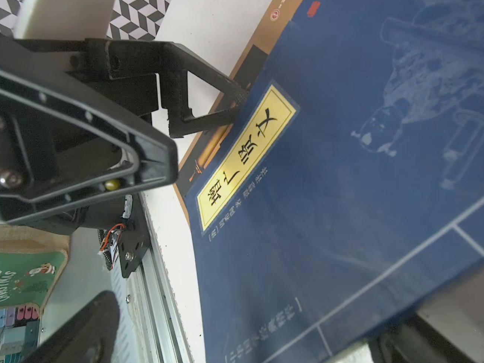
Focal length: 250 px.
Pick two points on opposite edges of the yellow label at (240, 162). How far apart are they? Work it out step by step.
Real size ≈ 9.4 cm
Edge pixels: (201, 222), (284, 96)
Size in pixels = √((284 - 201)² + (222 - 96)²) = 151 px
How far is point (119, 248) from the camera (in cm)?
35.4
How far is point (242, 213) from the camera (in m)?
0.14
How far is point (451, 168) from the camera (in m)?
0.07
